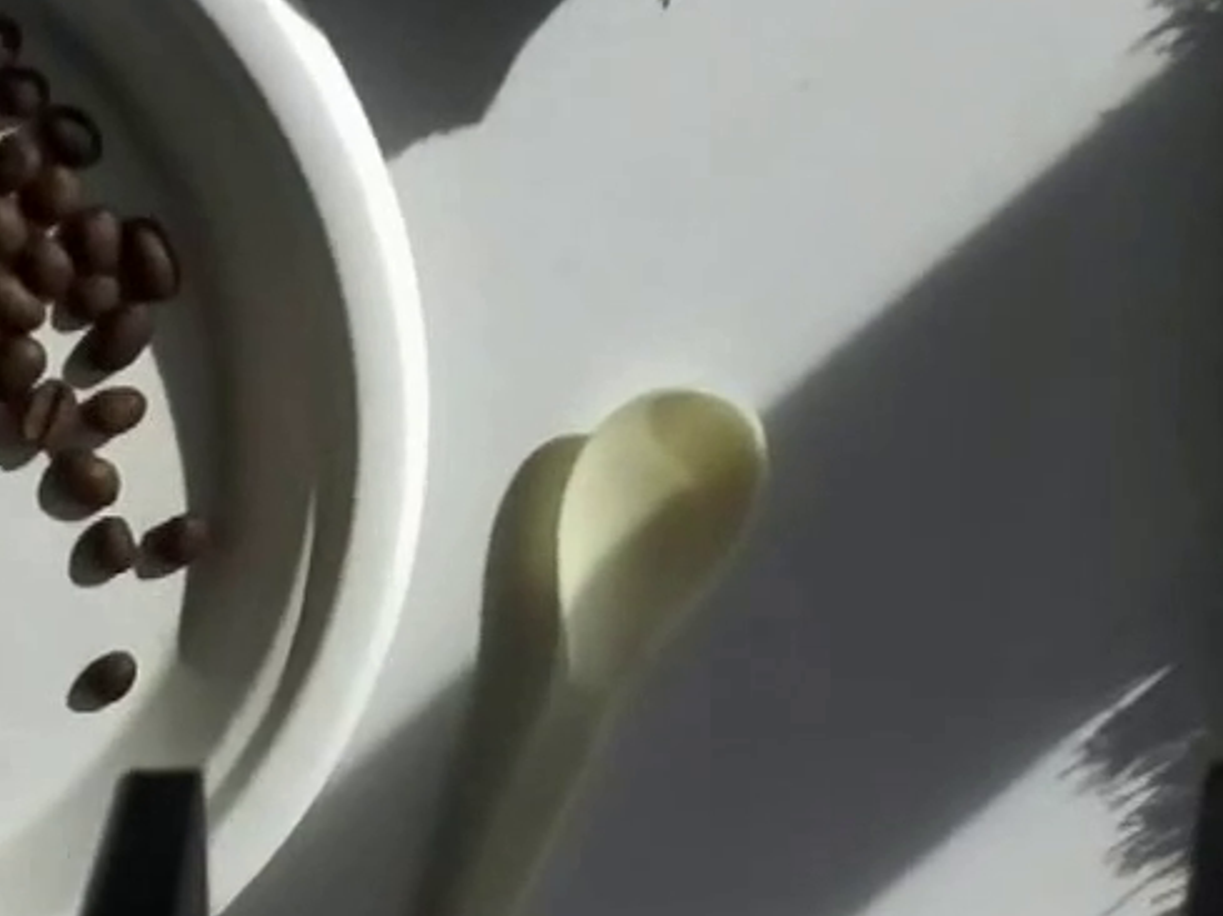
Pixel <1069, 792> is 0.0 cm above the table.
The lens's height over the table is 28.2 cm.
